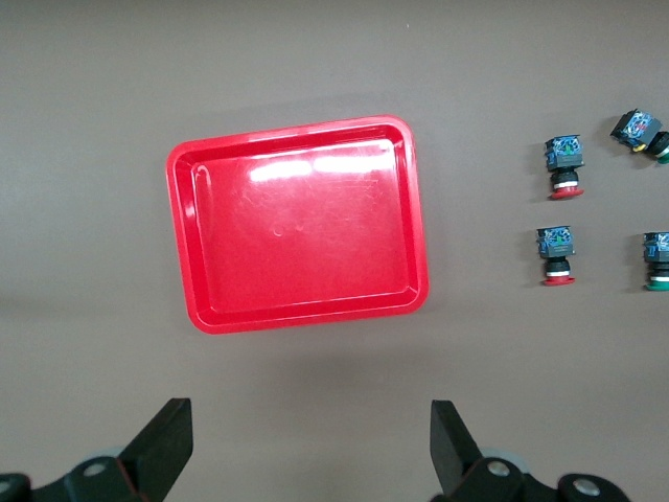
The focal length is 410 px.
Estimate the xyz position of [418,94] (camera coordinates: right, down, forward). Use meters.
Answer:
(0.110, -0.218, 0.548)

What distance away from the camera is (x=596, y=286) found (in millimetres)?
562

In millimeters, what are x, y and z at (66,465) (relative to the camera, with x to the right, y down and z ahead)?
(-417, 323, 617)

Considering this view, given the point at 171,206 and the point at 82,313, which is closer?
the point at 171,206

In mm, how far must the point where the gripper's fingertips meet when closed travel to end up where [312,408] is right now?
459

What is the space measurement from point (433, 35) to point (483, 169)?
193mm

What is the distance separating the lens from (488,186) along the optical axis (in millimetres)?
555

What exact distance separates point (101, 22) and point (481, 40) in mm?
520

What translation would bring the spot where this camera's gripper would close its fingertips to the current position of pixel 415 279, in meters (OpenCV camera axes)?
(0.116, -0.029, 0.390)

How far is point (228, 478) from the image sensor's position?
60.8cm

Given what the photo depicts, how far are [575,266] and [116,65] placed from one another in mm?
698

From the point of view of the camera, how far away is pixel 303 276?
57.5cm

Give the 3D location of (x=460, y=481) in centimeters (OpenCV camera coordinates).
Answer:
(3.4, 6.2, 11.1)

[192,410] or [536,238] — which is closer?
[536,238]

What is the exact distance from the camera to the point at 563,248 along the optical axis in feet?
1.74

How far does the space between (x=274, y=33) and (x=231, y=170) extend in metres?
0.19

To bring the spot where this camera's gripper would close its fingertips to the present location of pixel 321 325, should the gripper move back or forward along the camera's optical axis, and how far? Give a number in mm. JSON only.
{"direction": "forward", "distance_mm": 417}

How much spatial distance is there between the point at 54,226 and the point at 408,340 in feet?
1.76

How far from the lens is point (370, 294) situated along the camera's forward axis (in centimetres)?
57.3

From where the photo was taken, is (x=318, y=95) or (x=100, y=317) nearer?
(x=318, y=95)

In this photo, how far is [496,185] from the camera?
55.5cm

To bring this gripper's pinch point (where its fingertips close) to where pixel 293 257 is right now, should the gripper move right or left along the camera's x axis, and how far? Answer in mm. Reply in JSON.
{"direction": "left", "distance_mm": 53}

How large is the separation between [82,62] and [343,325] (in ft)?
1.71

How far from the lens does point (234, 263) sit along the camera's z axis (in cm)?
57.7

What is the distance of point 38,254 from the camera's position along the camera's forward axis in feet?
1.93
